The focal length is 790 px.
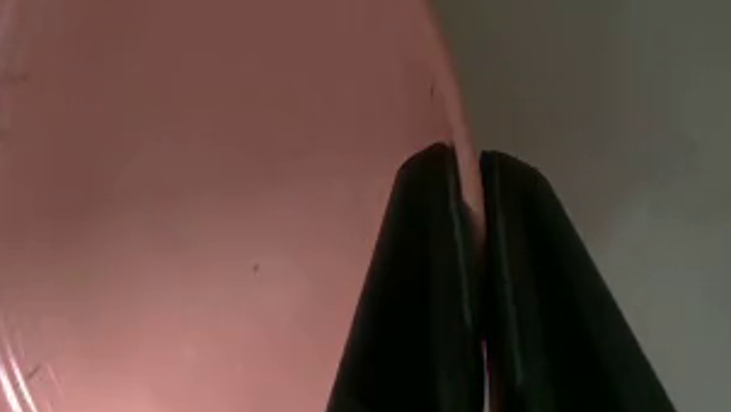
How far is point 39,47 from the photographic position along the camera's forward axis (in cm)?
18.8

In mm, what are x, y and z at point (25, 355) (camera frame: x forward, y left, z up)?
(195, 83, -36)

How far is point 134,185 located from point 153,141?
0.01 metres

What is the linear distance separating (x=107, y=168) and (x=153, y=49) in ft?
0.10

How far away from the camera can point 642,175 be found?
0.16 metres

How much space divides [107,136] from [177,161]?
0.02 metres

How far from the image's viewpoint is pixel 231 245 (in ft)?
0.58

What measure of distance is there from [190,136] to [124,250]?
3.3 cm

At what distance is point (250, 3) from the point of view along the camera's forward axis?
6.39 inches

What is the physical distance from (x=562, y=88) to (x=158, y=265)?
10.3 centimetres

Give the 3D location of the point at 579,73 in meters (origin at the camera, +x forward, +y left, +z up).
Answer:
(0.179, -0.050, 0.031)

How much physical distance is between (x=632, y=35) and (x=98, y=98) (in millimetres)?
126

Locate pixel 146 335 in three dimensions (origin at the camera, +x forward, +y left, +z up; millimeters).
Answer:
(187, 51, -31)

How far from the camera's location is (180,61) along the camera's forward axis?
175 mm

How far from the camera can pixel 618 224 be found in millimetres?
157

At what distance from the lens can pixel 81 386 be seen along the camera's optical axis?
7.54 inches

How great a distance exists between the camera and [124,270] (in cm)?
19.0

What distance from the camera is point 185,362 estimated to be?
18.2cm
